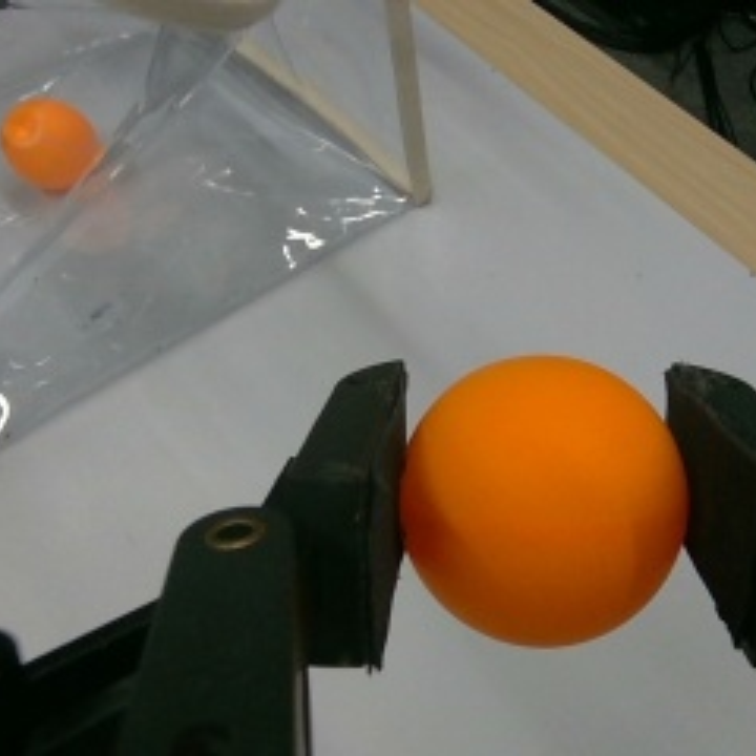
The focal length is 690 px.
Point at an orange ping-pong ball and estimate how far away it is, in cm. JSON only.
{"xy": [48, 133], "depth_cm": 30.4}
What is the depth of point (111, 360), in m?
0.285
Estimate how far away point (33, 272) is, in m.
0.304
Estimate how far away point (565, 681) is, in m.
0.237
